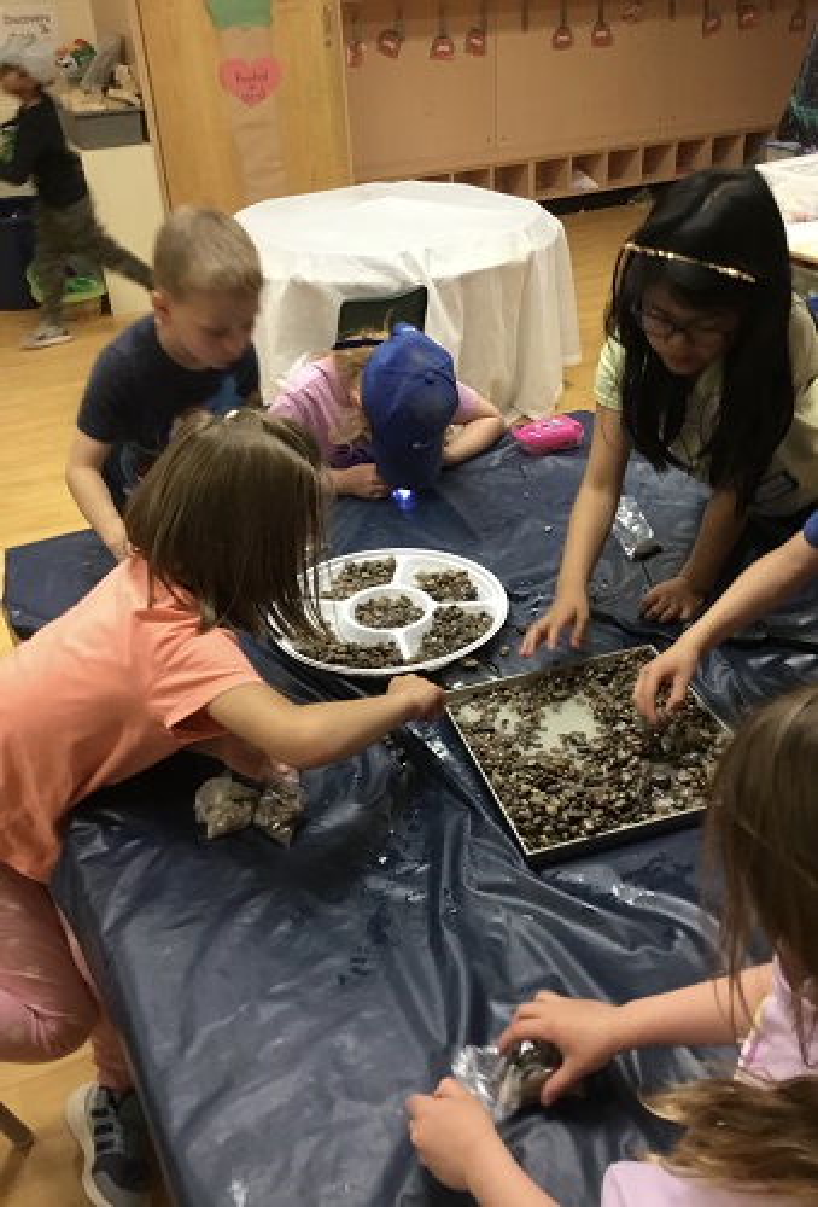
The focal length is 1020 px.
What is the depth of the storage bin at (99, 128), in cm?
403.9
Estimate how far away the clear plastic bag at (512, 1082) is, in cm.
89.7
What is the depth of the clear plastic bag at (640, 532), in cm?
176.6
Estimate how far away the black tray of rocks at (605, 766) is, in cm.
123.9
